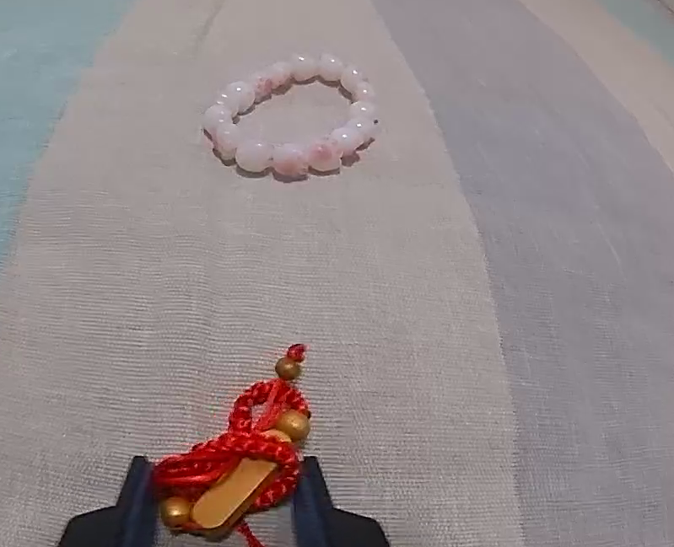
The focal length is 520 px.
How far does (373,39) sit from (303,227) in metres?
0.154

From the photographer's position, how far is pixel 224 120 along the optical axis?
0.181 m

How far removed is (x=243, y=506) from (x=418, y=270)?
89 mm

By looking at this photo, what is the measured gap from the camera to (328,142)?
18.0 centimetres

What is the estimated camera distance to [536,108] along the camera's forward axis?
9.70 inches

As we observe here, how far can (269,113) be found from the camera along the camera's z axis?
19.8 cm

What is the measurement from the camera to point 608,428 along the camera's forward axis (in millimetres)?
141

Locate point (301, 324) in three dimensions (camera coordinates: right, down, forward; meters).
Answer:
(-0.010, 0.014, 0.143)

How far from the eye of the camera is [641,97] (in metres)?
0.301

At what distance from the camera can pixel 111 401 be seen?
0.393ft

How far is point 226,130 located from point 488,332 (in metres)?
0.111

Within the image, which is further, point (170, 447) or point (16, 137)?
point (16, 137)

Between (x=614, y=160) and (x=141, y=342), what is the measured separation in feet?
0.763

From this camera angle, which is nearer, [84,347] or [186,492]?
[186,492]

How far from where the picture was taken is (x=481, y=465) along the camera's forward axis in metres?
0.127

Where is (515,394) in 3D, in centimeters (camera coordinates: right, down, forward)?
(5.3, 3.3, 14.2)

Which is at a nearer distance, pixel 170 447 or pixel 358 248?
pixel 170 447
